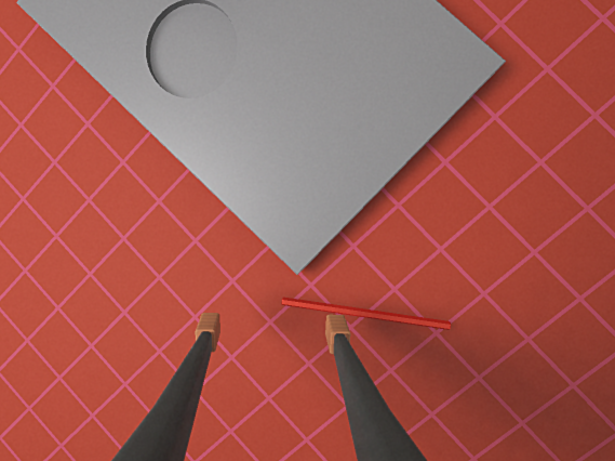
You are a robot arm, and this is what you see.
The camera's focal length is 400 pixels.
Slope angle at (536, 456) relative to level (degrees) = 0 degrees
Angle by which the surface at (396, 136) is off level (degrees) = 0 degrees
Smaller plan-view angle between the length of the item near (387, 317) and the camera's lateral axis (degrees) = 7 degrees
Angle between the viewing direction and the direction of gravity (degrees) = 5 degrees
